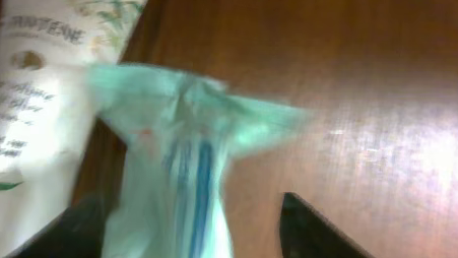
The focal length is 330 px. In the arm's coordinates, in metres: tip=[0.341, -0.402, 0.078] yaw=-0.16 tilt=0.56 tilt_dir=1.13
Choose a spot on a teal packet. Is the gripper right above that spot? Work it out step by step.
Teal packet: pixel (189, 126)
Where the gripper would land: (167, 176)
Gap right in the picture ≈ 0.011 m
Gap up in the picture ≈ 0.023 m
Picture right, in the arm's axes = (cos(yaw), sin(yaw)) = (cos(-0.16), sin(-0.16)) = (0.987, -0.159)
Picture up, in the arm's axes = (-sin(yaw), cos(yaw)) = (0.159, 0.987)
Move = gap right · picture right + gap up · picture up = 0.011 · (0.987, -0.159) + 0.023 · (0.159, 0.987) = (0.015, 0.021) m
New position = tip + move = (0.341, -0.402) + (0.015, 0.021) = (0.356, -0.381) m
Distance to move = √(0.015² + 0.021²) = 0.026 m
Lined up (within 0.02 m)? 0.026 ≥ 0.02, so no
